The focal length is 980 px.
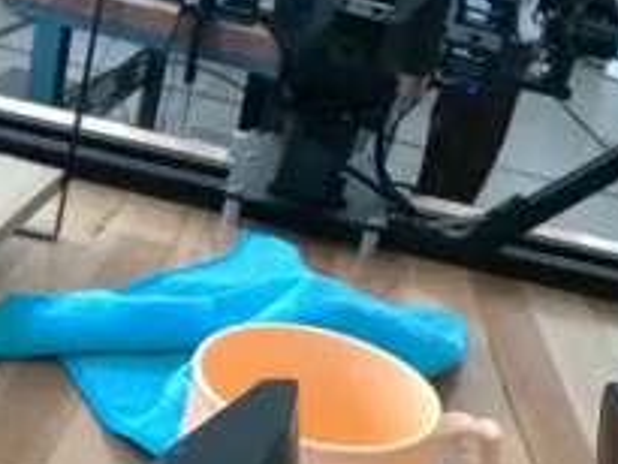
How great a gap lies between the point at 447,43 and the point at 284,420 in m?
0.543

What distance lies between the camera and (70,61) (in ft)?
6.154

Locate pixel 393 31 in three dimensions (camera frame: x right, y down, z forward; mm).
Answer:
(53, -122, 599)

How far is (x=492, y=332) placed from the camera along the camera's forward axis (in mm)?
658

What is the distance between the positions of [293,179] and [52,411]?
1.177 feet

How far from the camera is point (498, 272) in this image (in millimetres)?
781

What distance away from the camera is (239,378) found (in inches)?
14.26

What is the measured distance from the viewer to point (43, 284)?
577mm

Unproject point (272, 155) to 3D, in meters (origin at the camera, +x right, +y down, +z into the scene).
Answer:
(-0.028, -0.062, 0.809)

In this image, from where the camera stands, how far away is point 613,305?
772mm

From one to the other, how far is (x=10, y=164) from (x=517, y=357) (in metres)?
0.345

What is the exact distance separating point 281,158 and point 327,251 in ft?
0.297

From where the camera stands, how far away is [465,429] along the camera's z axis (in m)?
0.354

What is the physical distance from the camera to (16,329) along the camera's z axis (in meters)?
0.491

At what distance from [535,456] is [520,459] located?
0.46 inches

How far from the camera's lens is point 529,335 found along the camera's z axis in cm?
67.4

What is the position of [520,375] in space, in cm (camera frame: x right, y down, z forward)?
(13.3, 9.0, 60.2)
